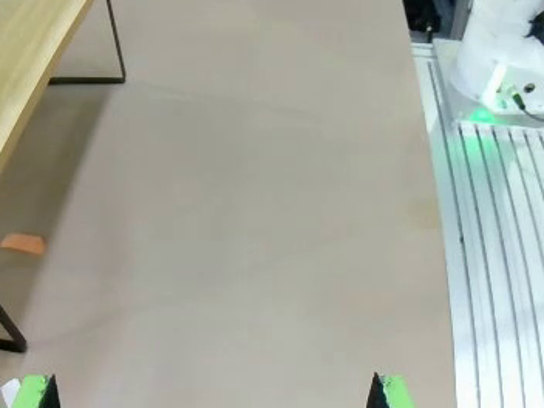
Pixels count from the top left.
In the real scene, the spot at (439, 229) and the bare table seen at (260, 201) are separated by 193 millimetres, point to point.
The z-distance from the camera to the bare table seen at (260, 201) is 597 millimetres.
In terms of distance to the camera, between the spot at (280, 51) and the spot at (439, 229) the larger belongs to the spot at (280, 51).
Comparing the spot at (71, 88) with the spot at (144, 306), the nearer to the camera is the spot at (144, 306).
